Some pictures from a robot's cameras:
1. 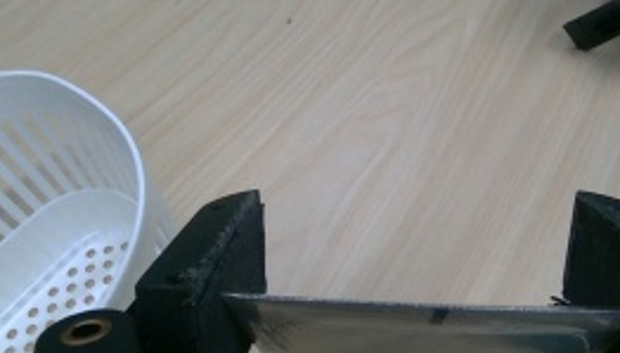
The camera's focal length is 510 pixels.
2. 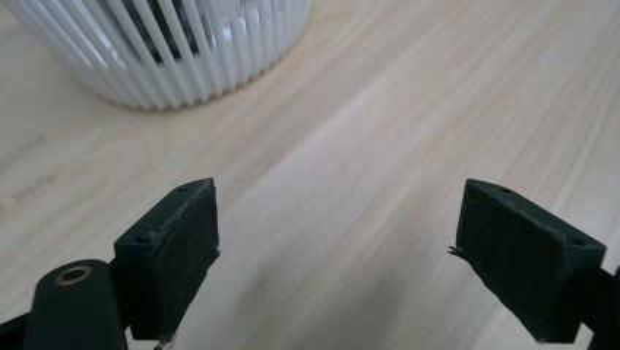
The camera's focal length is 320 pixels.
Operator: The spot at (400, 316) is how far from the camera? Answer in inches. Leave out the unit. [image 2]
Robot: 4.6
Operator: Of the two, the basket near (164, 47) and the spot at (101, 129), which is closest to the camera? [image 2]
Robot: basket near (164, 47)
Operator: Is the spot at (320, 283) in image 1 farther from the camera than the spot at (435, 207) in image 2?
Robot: Yes.
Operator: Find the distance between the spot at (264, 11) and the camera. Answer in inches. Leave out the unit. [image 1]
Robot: 14.8
